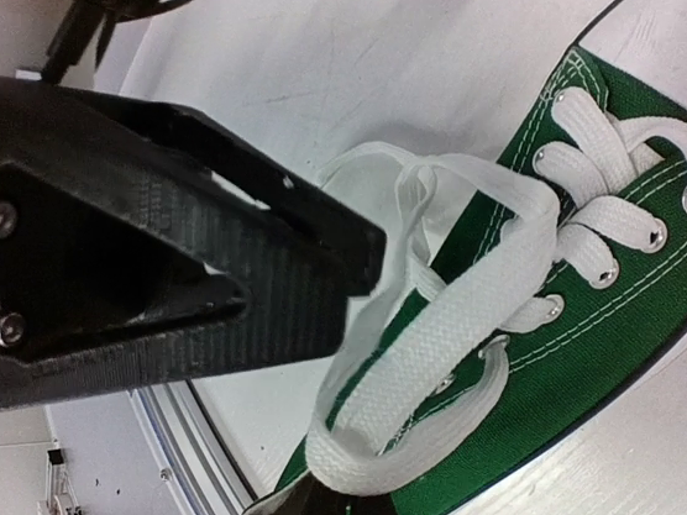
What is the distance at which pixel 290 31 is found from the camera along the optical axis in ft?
0.840

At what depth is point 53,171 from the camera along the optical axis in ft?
0.168

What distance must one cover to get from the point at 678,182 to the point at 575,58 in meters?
0.048

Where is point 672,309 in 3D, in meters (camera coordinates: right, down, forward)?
(0.092, 0.015, 0.094)

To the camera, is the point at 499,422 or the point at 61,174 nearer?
the point at 61,174

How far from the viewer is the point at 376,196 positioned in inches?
7.84

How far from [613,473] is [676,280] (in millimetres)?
80

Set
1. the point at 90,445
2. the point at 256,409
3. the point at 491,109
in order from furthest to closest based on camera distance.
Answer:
the point at 90,445 > the point at 256,409 > the point at 491,109

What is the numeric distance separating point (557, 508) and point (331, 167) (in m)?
0.193

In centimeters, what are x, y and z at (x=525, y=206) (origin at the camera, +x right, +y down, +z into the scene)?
(4.6, -1.3, 9.9)

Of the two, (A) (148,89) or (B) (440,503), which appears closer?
(B) (440,503)

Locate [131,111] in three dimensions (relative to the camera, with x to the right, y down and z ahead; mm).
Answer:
(-61, -41, 107)

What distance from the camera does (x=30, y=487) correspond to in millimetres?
1242

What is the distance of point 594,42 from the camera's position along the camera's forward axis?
0.330 ft

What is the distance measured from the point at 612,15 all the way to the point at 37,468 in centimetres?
201.9

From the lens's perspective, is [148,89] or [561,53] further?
[148,89]

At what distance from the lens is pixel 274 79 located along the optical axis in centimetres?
26.1

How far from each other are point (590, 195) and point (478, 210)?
3.7 cm

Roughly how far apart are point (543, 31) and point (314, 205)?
12.8cm

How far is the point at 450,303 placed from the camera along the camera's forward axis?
0.088 meters

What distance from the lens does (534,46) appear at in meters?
0.152

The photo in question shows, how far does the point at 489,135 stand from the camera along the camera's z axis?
0.542ft

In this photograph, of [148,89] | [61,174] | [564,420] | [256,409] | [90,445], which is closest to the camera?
[61,174]
